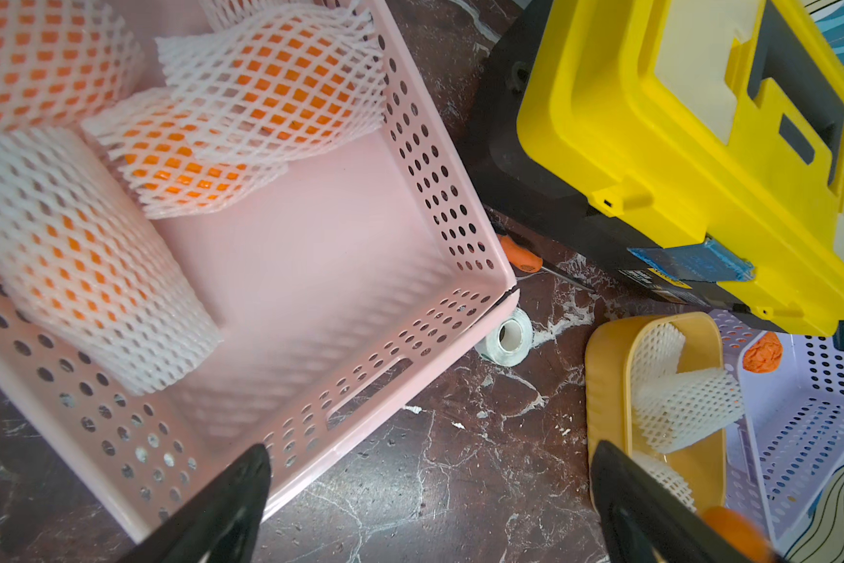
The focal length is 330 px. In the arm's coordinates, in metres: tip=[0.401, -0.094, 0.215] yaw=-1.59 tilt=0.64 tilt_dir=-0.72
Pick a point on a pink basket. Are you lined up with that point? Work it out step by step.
Pink basket: pixel (351, 277)
Where the gripper would land if lowered vertically: (329, 340)
Offset right in the image ≈ 0.018 m
Offset up in the image ≈ 0.048 m
Image right, in the arm's axes = (cos(yaw), sin(yaw)) = (cos(-1.59), sin(-1.59)) = (-0.019, -1.000)
Image up, in the arm's axes = (-sin(yaw), cos(yaw)) = (1.000, -0.019)
Move = offset right * image right + offset up * image up = 0.018 * (-0.019, -1.000) + 0.048 * (1.000, -0.019) = (0.048, -0.019) m
Goal = tip + move = (0.401, -0.094) + (0.048, -0.019) = (0.449, -0.113) m
Distance to move = sqrt(0.048^2 + (-0.019)^2) = 0.052 m
Lined up (within 0.02 m)? 0.052 >= 0.02, so no
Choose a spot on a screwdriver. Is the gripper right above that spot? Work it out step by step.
Screwdriver: pixel (529, 263)
Where the gripper would land if lowered vertically: (329, 340)
Offset right in the image ≈ 0.189 m
Offset up in the image ≈ 0.061 m
Image right, in the arm's axes = (cos(yaw), sin(yaw)) = (cos(-1.59), sin(-1.59)) = (-0.019, -1.000)
Image up, in the arm's axes = (-sin(yaw), cos(yaw)) = (1.000, -0.019)
Move = offset right * image right + offset up * image up = 0.189 * (-0.019, -1.000) + 0.061 * (1.000, -0.019) = (0.057, -0.190) m
Goal = tip + move = (0.401, -0.094) + (0.057, -0.190) = (0.458, -0.284) m
Distance to move = sqrt(0.057^2 + (-0.190)^2) = 0.198 m
Lined up (within 0.02 m)? 0.198 >= 0.02, so no
